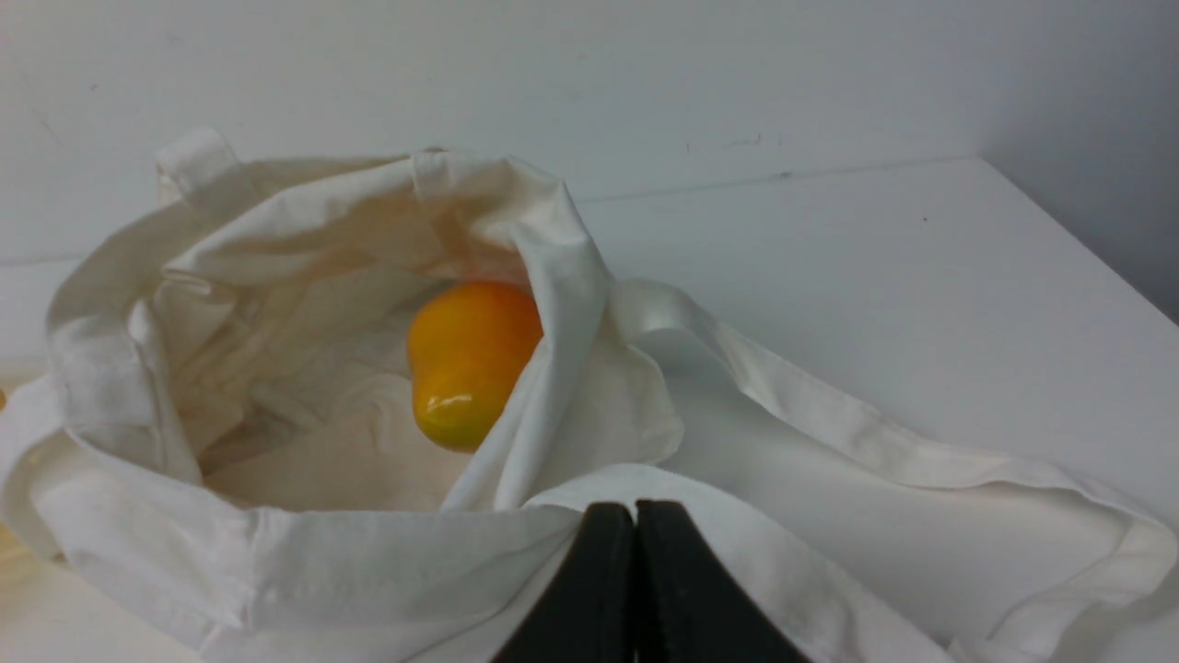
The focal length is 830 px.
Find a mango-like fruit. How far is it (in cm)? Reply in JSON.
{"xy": [470, 358], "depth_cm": 34.5}
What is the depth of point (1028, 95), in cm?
57.0
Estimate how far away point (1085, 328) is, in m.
0.432
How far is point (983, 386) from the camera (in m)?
0.396
